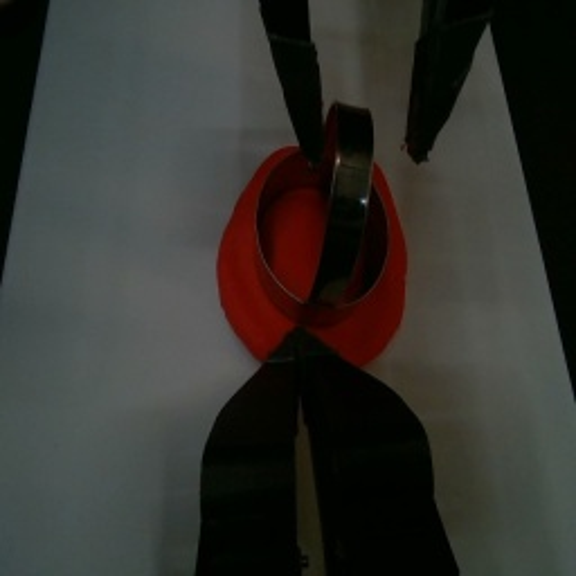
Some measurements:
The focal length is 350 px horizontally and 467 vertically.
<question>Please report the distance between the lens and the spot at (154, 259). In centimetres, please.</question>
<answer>16.9 centimetres</answer>
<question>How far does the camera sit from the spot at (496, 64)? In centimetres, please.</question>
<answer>21.9 centimetres</answer>
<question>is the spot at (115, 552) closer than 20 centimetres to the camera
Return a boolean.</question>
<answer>true</answer>
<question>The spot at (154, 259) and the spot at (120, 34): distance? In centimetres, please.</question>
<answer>10.5 centimetres</answer>
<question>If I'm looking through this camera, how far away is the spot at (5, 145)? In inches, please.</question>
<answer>6.9 inches</answer>
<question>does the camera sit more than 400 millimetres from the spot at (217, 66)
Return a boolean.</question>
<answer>false</answer>
